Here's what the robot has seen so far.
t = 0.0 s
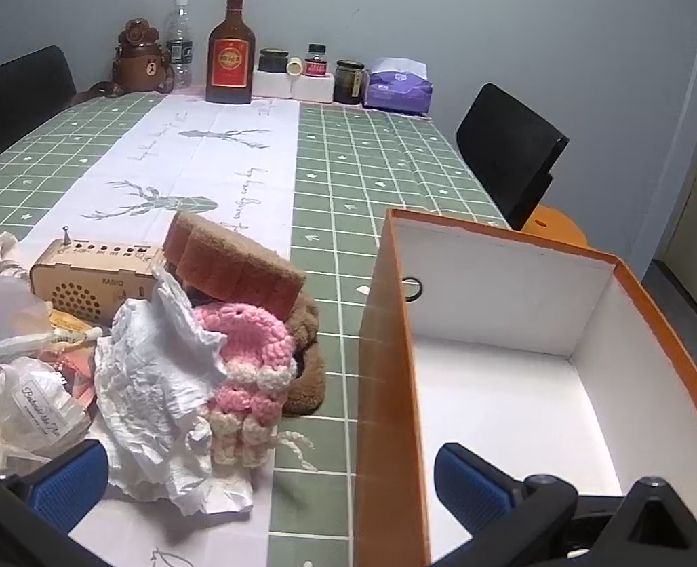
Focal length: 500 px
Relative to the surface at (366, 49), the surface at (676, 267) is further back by 132 cm.
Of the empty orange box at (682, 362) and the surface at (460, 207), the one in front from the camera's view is the empty orange box at (682, 362).
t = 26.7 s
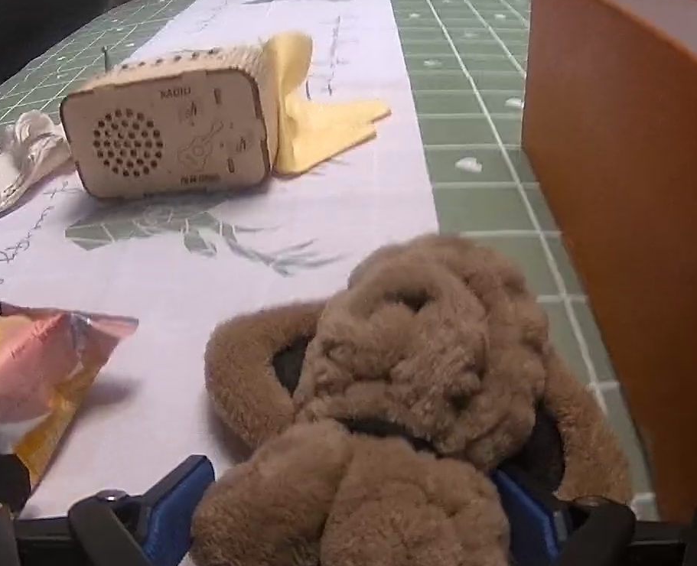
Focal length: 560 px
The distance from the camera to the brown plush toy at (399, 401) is 12 cm.
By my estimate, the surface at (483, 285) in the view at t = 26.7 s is 14 cm from the camera.
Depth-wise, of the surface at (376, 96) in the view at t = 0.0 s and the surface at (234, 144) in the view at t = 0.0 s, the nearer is the surface at (234, 144) in the view at t = 0.0 s.
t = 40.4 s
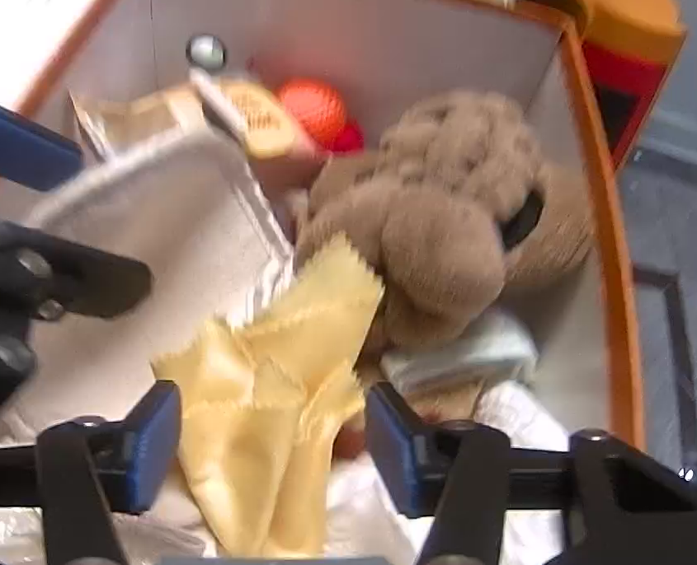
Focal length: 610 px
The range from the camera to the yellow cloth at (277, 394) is 18 cm.
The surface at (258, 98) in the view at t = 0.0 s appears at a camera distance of 107 cm.
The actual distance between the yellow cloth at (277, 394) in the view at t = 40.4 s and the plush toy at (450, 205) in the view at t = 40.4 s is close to 9 cm.
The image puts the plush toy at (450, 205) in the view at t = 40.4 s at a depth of 21 cm.
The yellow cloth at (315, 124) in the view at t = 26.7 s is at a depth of 37 cm.
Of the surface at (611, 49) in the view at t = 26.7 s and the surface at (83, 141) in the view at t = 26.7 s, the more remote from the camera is the surface at (83, 141) in the view at t = 26.7 s.
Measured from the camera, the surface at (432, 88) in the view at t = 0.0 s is 119 cm away.
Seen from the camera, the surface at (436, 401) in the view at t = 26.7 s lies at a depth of 12 cm.
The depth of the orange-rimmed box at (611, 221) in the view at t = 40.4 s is 21 cm.
